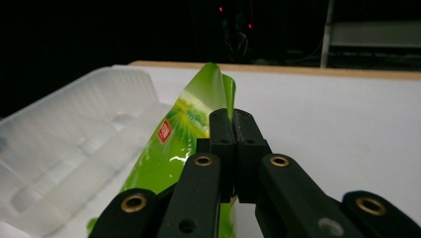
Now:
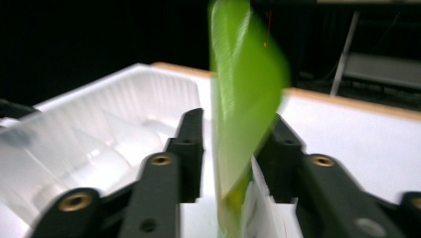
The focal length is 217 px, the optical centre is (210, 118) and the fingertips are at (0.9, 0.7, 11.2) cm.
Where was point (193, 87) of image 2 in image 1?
[146, 78]
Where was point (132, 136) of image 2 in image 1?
[103, 133]
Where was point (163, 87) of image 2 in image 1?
[123, 82]
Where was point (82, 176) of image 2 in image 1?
[58, 175]
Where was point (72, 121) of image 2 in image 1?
[41, 127]
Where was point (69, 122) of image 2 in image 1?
[37, 128]
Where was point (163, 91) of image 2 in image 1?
[124, 86]
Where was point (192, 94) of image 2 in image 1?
[147, 85]
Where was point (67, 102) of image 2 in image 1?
[31, 109]
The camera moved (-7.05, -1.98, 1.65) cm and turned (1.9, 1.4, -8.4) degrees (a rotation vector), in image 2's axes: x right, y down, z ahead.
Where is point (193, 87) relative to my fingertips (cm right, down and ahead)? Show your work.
Match in image 1: (146, 78)
Lens distortion: small
Corrected for the turn = (146, 78) rotated by (-1.9, -1.4, 8.4) degrees = (147, 76)
Parallax in x = 147 - 193 = -46 px
Pixels from centre = 147 - 210 = -63 px
Depth = (focal length × move right - pixels from centre × move ahead) / parallax = (217 × (-7.05) - (-63) × 1.65) / (-46) = (-1529.85 - (-103.95)) / (-46) = -1425.9 / (-46) = 31.0 cm
Right of the camera = (x - centre x) × depth / focal length = (193 - 210) × 31.0 / 217 = -2.4 cm
Down from the camera = (y - centre y) × depth / focal length = (87 - 118) × 31.0 / 217 = -4.4 cm
From the fingertips = (right, down, depth) - fingertips = (-2.4, -4.4, 31.0) - (0.9, 0.7, 11.2) = (-3.3, -5.1, 19.8) cm
Is that point where the fingertips would close? no
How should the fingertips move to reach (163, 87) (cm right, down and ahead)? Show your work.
Match in image 1: (123, 82)
Lens distortion: small
Corrected for the turn = (123, 82) rotated by (-1.9, -1.4, 8.4) degrees = (123, 76)
Parallax in x = 123 - 163 = -40 px
Pixels from centre = 123 - 210 = -87 px
Depth = (focal length × move right - pixels from centre × move ahead) / parallax = (217 × (-7.05) - (-87) × 1.65) / (-40) = (-1529.85 - (-143.55)) / (-40) = -1386.3 / (-40) = 34.7 cm
Right of the camera = (x - centre x) × depth / focal length = (163 - 210) × 34.7 / 217 = -7.5 cm
Down from the camera = (y - centre y) × depth / focal length = (87 - 118) × 34.7 / 217 = -5.0 cm
From the fingertips = (right, down, depth) - fingertips = (-7.5, -5.0, 34.7) - (0.9, 0.7, 11.2) = (-8.4, -5.7, 23.5) cm
Is that point where the fingertips would close? no
